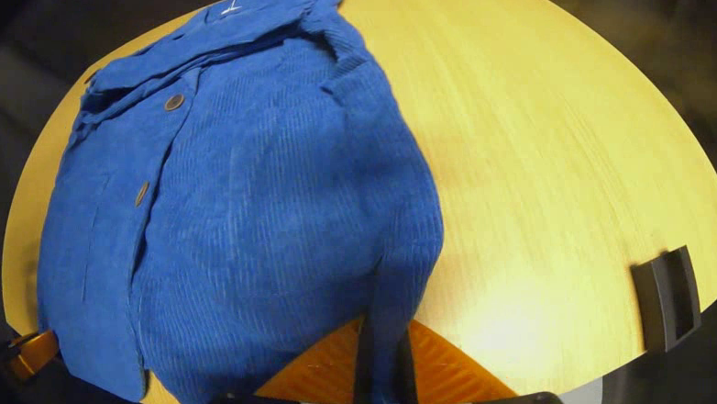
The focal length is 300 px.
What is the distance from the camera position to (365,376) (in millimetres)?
87

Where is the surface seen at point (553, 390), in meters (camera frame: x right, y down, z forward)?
(0.104, 0.115, 0.101)

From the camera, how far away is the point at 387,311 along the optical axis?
126 millimetres

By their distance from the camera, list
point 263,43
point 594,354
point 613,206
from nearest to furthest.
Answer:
point 594,354, point 613,206, point 263,43

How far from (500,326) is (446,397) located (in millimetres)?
71

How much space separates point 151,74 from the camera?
25.1 cm

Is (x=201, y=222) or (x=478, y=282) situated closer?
(x=478, y=282)

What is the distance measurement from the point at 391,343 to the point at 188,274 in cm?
11.8

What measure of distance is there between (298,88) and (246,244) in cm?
14.4

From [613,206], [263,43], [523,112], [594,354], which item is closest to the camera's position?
[594,354]

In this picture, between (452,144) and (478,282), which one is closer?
(478,282)

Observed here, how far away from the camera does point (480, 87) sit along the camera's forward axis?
210mm

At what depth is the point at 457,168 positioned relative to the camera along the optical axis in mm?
175

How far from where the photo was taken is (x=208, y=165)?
0.186 meters

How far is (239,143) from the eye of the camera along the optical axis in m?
0.192

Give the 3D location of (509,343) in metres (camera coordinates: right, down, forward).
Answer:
(0.077, 0.082, 0.121)

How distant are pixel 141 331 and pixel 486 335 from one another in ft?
0.635

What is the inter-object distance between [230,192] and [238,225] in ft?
0.091

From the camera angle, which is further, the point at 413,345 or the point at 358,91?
the point at 358,91

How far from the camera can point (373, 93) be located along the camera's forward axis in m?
0.193

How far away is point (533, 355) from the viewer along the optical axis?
0.115 metres

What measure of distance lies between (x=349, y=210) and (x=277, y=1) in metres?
0.416

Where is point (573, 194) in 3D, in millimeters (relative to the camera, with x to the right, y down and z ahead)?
(140, -8, 156)
